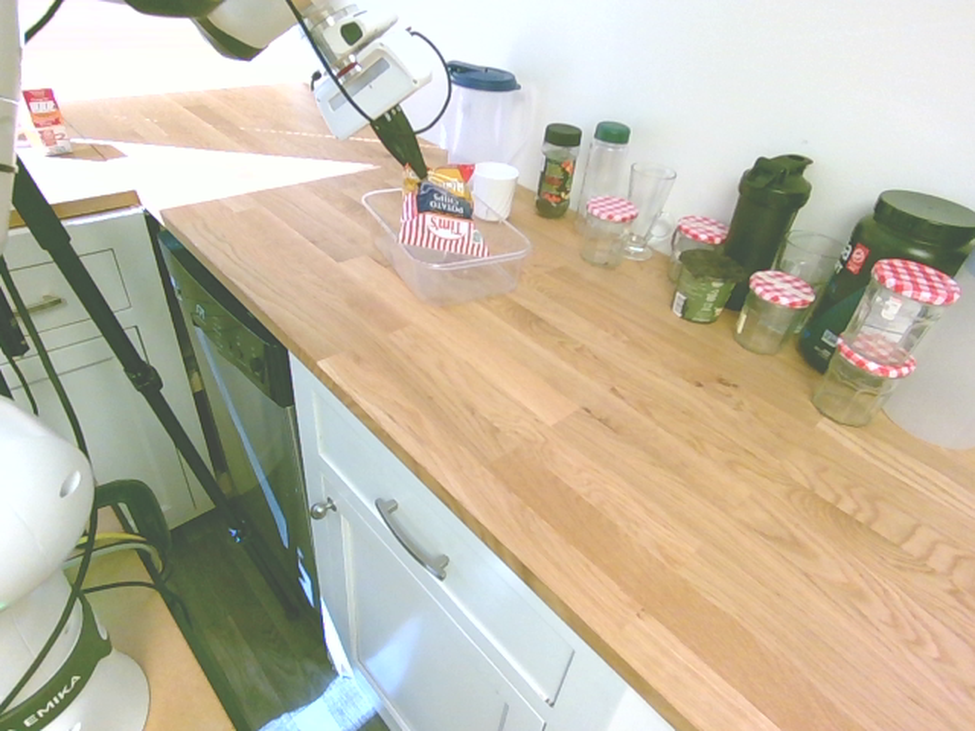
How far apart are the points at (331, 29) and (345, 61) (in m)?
0.040
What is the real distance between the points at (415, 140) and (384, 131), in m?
0.043
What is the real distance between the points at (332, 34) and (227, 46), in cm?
12.9
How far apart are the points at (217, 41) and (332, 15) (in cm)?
14.5
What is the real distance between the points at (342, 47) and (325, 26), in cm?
3.0
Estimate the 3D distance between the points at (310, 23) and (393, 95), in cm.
12.7
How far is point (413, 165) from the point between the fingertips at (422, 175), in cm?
2.3
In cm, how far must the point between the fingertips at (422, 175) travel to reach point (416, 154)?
3.2
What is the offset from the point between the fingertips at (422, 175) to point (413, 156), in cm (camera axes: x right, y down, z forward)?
-1.0, -1.9, -2.5
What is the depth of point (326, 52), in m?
0.742
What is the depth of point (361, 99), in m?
0.793
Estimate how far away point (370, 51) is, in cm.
72.7
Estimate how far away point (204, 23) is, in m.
0.621
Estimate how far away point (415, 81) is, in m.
0.728
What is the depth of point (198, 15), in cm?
60.5
